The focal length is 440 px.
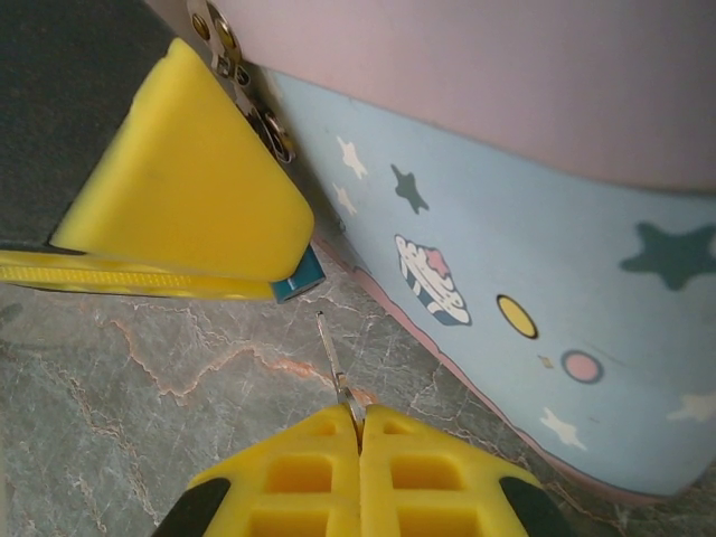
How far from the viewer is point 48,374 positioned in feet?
0.906

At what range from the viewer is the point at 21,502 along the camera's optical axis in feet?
0.766

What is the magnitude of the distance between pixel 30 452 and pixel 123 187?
10.73 inches

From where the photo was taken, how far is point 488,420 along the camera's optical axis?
133mm

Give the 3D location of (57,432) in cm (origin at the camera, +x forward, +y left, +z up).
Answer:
(24.4, 17.2, -9.5)

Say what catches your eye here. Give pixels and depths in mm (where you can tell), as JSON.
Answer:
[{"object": "tin", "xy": [537, 280]}, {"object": "key", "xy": [333, 358]}, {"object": "padlock", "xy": [300, 275], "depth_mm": 91}]

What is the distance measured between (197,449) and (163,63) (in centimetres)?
16.9

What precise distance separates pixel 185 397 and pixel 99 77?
0.569 feet

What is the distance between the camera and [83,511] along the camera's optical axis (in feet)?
0.677

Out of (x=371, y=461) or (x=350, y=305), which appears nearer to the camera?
(x=371, y=461)

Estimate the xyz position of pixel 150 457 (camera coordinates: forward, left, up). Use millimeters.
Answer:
(199, 97, -88)

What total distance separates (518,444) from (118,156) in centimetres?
12.3

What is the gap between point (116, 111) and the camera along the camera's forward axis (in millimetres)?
62

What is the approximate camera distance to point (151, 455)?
0.199 m

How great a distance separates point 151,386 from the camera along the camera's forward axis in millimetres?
220

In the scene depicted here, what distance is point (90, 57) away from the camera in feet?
0.203

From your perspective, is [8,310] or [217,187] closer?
[217,187]

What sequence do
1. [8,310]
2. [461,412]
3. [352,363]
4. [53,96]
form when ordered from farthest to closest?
[8,310]
[352,363]
[461,412]
[53,96]
